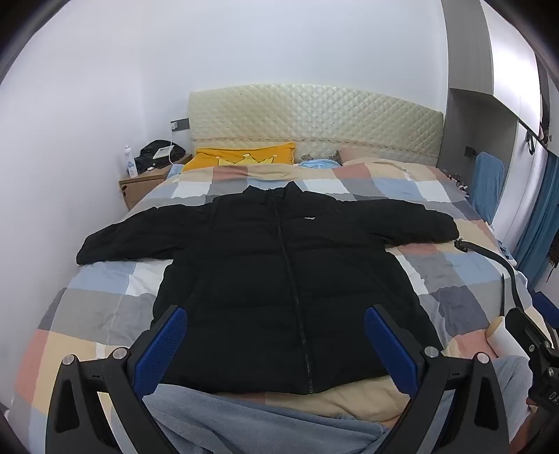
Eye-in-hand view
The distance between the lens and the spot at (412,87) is 37.6 inches.
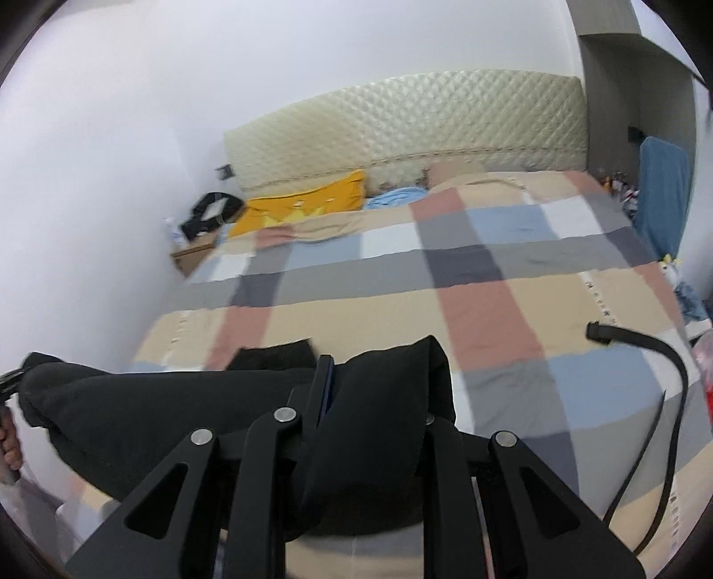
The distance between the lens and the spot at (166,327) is 32.0 inches.
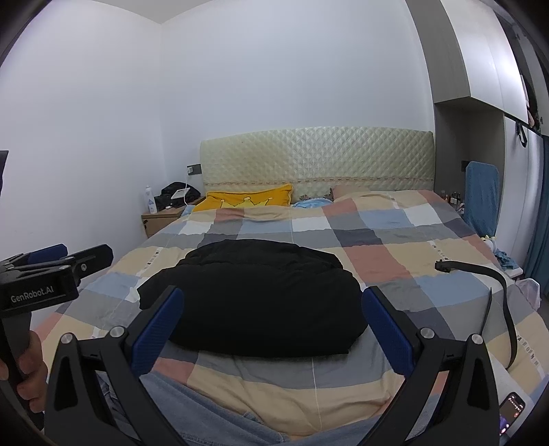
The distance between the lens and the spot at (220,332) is 14.5 inches.
